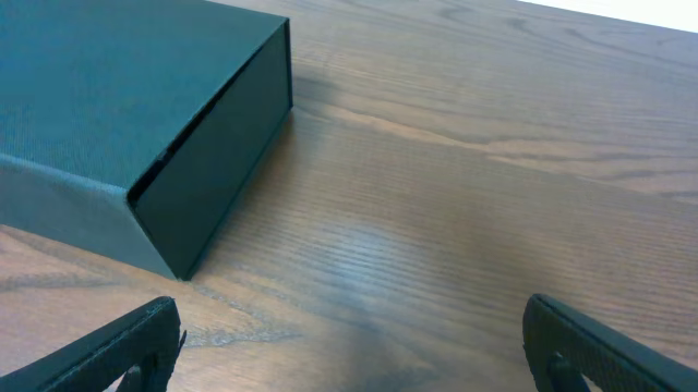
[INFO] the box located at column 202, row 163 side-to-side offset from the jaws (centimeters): 8.0 to the left
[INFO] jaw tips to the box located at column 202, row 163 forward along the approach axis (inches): 4.4
